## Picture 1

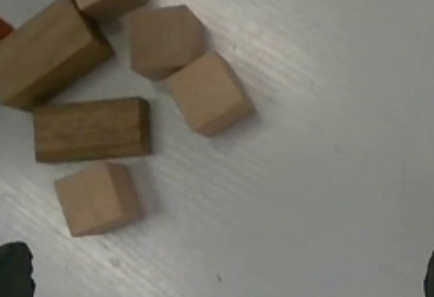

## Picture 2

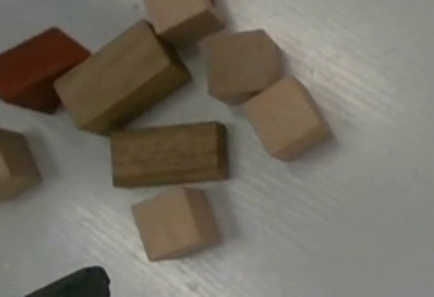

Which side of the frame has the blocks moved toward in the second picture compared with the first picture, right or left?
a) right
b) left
a
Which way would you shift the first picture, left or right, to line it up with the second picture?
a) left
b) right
b
